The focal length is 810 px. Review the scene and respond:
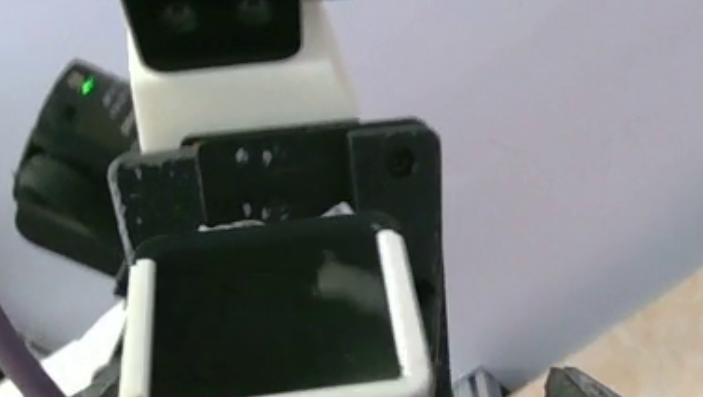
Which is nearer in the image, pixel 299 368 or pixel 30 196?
pixel 299 368

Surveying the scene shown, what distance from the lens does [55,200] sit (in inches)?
10.79

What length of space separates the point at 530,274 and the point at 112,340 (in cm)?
48.9

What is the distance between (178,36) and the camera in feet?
0.662

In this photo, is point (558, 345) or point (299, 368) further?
point (558, 345)

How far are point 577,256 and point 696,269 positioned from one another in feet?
0.352

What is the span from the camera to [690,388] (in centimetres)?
62.2

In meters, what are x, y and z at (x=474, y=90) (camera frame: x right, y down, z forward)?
(0.101, -0.088, 0.671)

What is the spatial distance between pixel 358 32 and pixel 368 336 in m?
0.569

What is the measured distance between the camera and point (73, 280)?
757mm

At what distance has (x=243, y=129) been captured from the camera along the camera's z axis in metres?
0.216

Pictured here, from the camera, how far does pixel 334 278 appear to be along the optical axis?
3.84 inches

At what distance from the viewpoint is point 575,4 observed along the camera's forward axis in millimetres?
634

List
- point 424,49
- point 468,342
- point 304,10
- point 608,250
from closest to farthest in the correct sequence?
point 304,10
point 424,49
point 608,250
point 468,342

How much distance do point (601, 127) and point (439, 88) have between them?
0.145m

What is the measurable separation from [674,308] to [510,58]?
0.259 m

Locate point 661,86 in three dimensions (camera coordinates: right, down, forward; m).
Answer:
(0.256, -0.092, 0.670)

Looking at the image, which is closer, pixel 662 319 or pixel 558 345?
pixel 662 319

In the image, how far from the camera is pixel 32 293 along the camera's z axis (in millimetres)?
767

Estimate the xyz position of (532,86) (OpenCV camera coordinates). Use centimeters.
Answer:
(14.8, -9.1, 66.8)

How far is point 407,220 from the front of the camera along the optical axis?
0.193 m

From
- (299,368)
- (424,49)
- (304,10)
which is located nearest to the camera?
(299,368)
